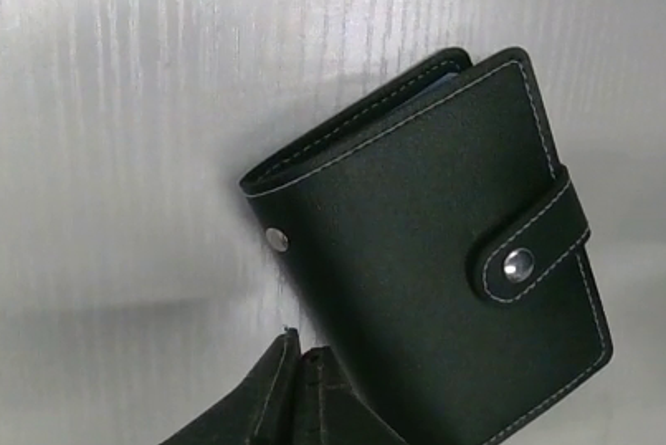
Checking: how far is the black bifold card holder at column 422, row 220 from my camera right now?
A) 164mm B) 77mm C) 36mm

A

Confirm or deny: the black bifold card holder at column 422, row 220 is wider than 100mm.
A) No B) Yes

A

